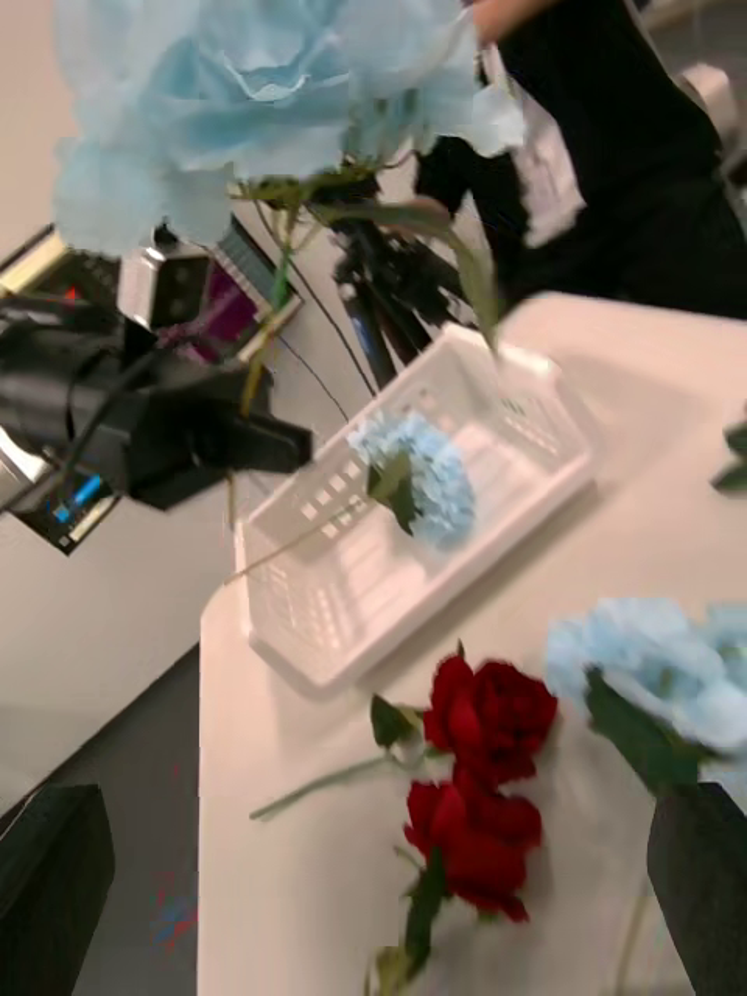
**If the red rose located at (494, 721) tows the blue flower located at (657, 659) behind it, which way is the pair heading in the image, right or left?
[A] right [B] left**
B

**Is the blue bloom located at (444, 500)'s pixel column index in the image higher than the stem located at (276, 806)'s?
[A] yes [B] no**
A

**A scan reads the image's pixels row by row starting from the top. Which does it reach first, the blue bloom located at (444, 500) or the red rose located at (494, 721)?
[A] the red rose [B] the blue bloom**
B

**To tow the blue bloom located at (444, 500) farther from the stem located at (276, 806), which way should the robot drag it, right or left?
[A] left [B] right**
B

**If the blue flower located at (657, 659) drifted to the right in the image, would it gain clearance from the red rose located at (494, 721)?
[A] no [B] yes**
B

